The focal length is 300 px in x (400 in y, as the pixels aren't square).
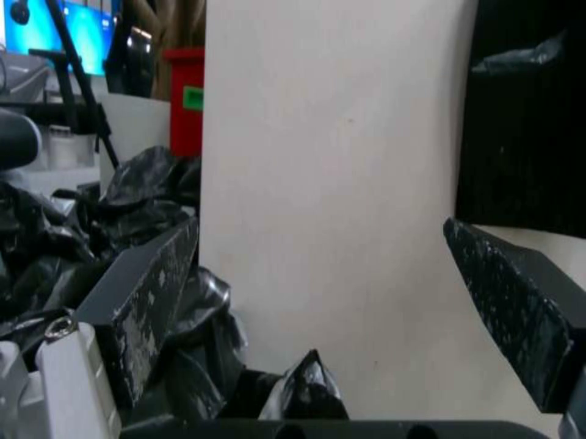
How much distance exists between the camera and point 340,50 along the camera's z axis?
0.490 m

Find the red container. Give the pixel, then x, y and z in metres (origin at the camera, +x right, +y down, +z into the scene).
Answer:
(186, 101), at (-0.252, -0.214, 0.715)

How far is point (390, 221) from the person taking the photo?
51.0cm

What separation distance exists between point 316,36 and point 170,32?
66.3cm

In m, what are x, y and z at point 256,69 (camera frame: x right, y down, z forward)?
(-0.062, -0.200, 0.526)

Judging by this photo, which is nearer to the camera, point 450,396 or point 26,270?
point 26,270

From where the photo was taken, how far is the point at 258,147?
545 mm

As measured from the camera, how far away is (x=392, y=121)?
1.595 ft

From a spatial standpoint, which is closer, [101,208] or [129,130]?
[101,208]

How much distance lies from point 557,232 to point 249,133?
504mm

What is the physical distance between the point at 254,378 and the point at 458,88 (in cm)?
51.8

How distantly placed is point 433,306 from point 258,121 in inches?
15.51

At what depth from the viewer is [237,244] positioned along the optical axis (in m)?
0.583

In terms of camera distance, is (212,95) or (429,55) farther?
(212,95)

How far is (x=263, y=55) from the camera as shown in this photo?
52.0cm

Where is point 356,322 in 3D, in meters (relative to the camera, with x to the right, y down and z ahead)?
(0.121, 0.142, 0.549)

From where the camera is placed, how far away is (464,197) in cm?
46.6

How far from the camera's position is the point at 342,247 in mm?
535
